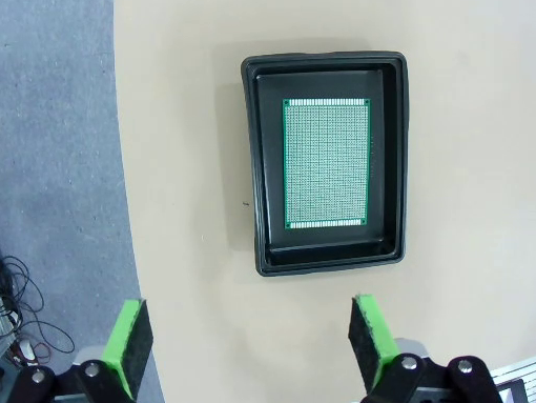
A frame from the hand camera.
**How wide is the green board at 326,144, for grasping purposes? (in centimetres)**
Maybe 8.0 centimetres.

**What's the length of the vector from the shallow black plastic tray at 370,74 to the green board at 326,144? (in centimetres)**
Roughly 7.5 centimetres.

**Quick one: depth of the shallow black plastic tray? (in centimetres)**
Around 31.5 centimetres.

